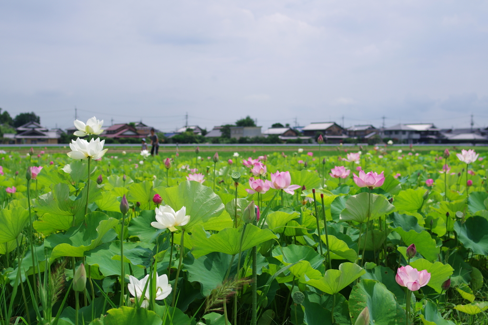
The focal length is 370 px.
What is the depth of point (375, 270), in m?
2.521
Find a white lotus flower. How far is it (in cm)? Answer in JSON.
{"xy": [141, 284], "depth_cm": 174.8}
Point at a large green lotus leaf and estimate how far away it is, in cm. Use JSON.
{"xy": [228, 239], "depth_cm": 190.1}
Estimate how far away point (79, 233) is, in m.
2.447
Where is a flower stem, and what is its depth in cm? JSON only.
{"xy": [179, 268], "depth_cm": 172.7}
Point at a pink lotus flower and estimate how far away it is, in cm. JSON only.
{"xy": [411, 278], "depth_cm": 187.6}
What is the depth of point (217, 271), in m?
2.155
